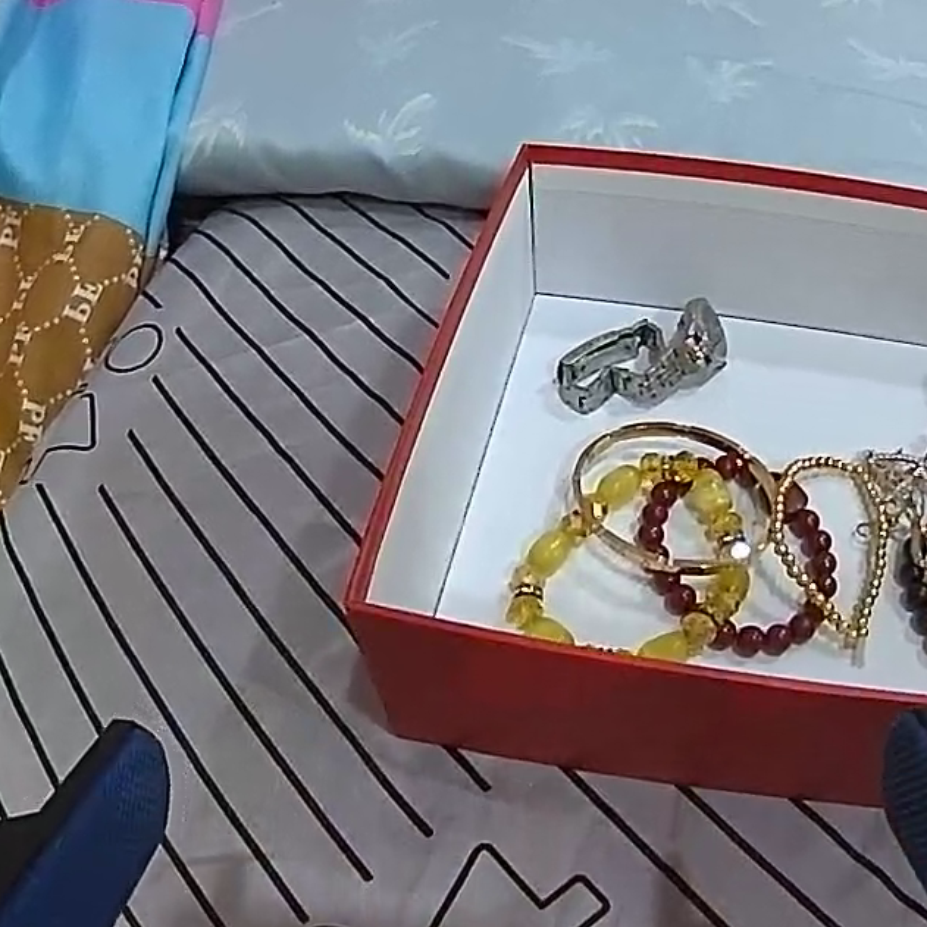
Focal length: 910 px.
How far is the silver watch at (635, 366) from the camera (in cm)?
31.5
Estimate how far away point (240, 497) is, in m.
0.27
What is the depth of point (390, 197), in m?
0.36
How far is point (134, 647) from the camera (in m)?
0.24
